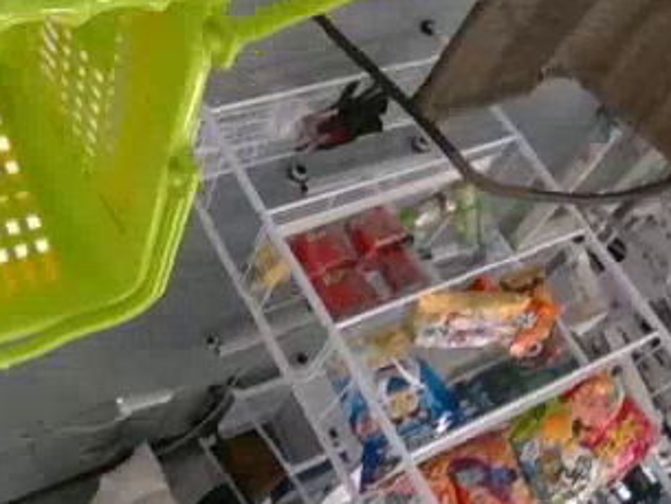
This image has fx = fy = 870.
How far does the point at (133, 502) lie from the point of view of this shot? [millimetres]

~3267 millimetres

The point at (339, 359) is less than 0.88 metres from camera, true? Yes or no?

No

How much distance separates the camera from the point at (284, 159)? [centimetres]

~229.9 centimetres

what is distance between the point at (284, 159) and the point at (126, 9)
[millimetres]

~1932 millimetres

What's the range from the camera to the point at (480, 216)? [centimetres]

~214.2 centimetres

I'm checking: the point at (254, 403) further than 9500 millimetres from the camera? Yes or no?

No

